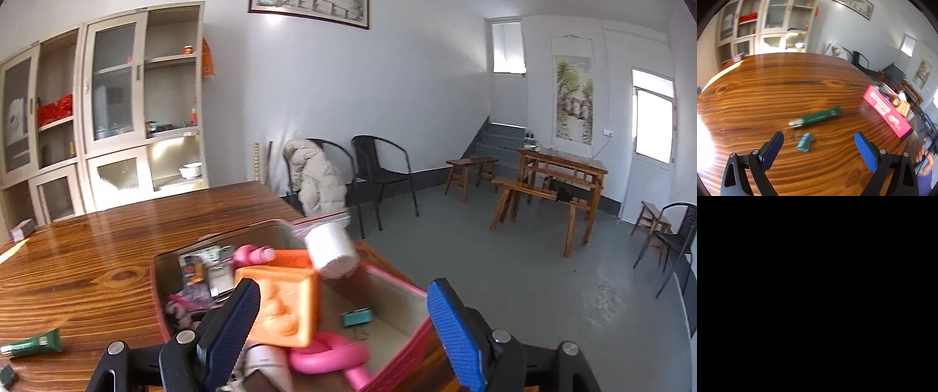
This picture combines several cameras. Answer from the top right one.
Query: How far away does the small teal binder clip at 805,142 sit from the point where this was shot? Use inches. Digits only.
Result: 6.0
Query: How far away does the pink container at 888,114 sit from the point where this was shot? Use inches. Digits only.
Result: 9.7
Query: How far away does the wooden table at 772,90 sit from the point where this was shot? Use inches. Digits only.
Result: 9.7
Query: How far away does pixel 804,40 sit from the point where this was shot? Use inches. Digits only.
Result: 54.1
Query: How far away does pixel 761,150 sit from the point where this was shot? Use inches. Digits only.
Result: 2.6
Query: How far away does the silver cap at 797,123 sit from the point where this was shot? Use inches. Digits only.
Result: 6.8
